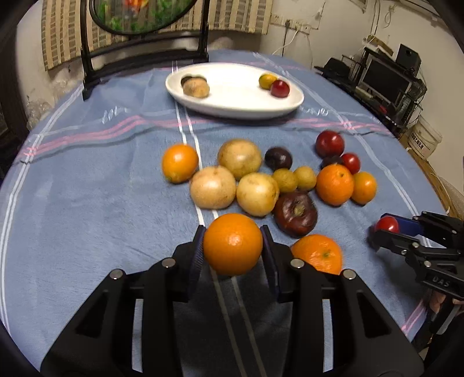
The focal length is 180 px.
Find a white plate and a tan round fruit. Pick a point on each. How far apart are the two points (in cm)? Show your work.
White plate: at (235, 96), depth: about 30.0 cm
Tan round fruit: at (257, 190), depth: about 13.8 cm
Offset across the image: about 16.6 cm
Depth offset = 30.0 - 13.8 = 16.2 cm
Distance = sqrt(offset across the image^2 + depth offset^2) = sqrt(16.6^2 + 16.2^2) = 23.2 cm
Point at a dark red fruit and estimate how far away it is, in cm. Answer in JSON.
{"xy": [329, 143], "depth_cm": 20.4}
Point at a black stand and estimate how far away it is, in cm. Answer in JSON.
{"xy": [108, 71], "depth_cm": 33.2}
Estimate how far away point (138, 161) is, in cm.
18.3
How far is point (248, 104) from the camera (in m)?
0.283
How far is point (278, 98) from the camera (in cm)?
31.5
